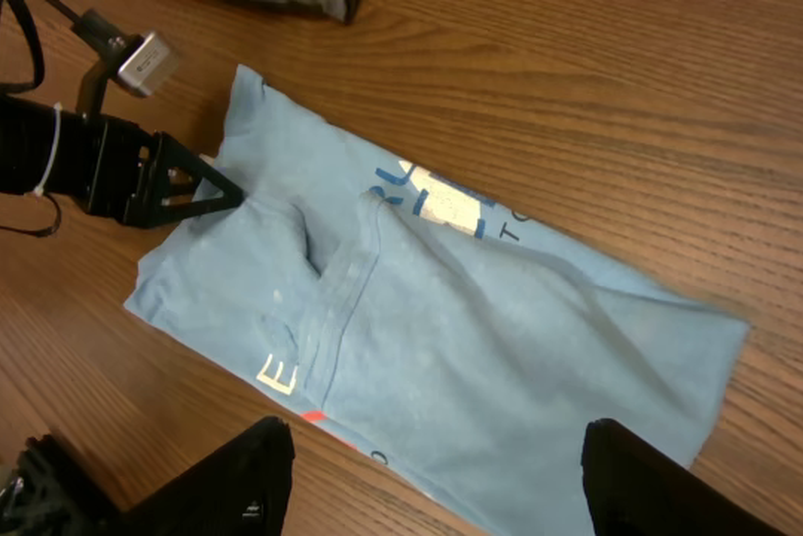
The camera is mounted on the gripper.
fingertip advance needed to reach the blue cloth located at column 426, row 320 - 20.8 cm
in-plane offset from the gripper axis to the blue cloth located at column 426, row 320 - 0.8 cm left, 9.7 cm down
